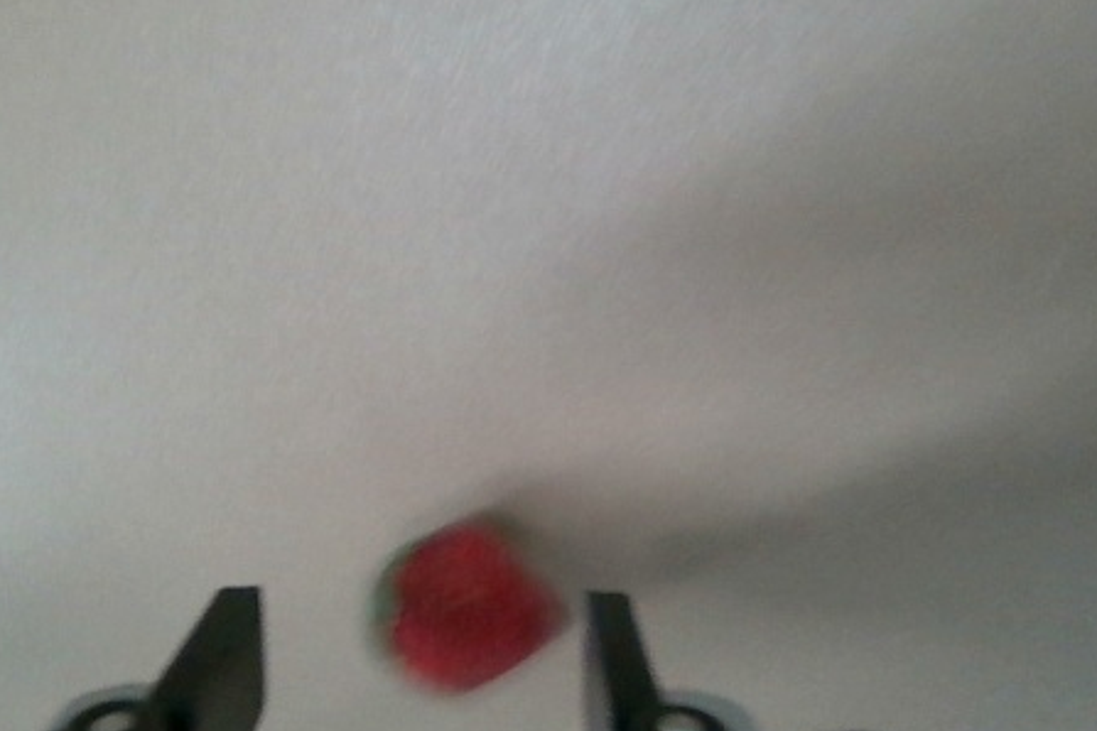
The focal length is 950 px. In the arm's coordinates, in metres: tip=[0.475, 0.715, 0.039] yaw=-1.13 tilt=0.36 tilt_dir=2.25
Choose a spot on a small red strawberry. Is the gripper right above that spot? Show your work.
Small red strawberry: at (465, 609)
Going straight down, the gripper lands at: (501, 540)
Offset right in the picture ≈ -0.005 m
Offset up in the picture ≈ -0.012 m
Picture right, in the arm's axes = (cos(yaw), sin(yaw)) = (cos(-1.13), sin(-1.13)) = (0.427, -0.904)
Picture up, in the arm's axes = (-sin(yaw), cos(yaw)) = (0.904, 0.427)
Move = offset right · picture right + offset up · picture up = -0.005 · (0.427, -0.904) + (-0.012) · (0.904, 0.427) = (-0.013, -0.001) m
Goal = tip + move = (0.475, 0.715) + (-0.013, -0.001) = (0.462, 0.714) m
Length of the move = √((-0.013)² + (-0.001)²) = 0.013 m
Lined up (within 0.02 m)? 0.013 < 0.02, so yes
